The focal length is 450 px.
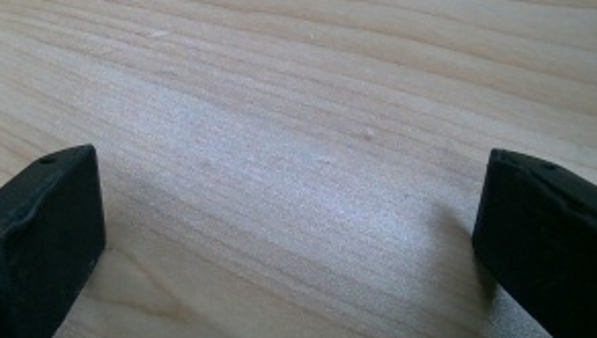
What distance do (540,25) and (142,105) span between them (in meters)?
0.115

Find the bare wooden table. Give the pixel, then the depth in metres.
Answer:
(248, 41), 0.123 metres

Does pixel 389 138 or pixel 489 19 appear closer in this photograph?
pixel 389 138

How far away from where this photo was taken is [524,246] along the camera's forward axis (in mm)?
81

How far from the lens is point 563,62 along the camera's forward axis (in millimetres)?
130

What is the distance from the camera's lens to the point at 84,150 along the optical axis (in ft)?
0.262

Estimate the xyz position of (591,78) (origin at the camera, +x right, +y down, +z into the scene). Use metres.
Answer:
(0.079, -0.024, 0.128)

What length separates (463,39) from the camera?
0.130 m

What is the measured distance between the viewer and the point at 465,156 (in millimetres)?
114

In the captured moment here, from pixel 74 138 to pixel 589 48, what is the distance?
0.467 feet

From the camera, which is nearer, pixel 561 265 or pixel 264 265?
pixel 561 265

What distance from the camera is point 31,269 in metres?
0.061

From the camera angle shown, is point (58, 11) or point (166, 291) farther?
point (58, 11)

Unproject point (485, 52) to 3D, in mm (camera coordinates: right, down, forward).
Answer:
(52, -33, 129)

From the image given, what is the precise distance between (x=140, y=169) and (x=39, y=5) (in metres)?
0.064

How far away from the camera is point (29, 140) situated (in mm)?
104

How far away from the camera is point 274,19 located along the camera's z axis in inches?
5.01

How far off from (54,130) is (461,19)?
11.7cm
